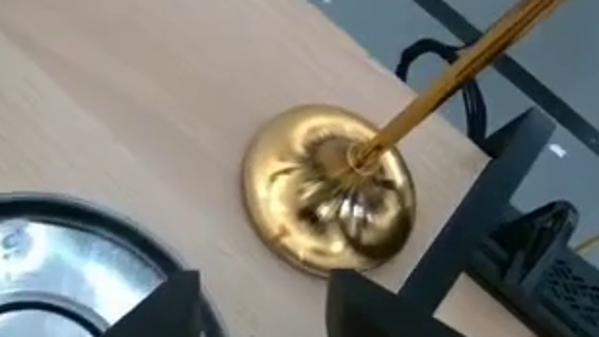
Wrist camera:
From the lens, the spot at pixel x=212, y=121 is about 9.1 in away.
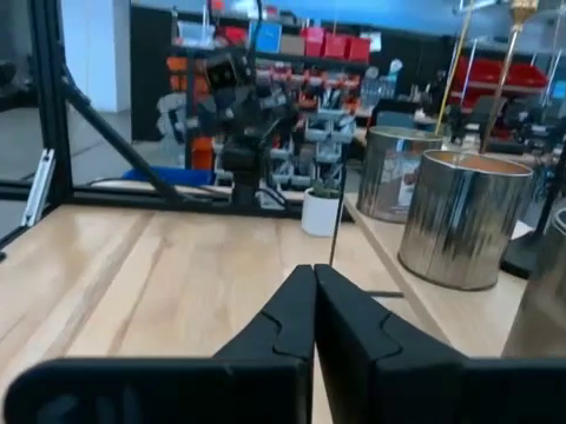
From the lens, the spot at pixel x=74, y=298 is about 17.9 in away.
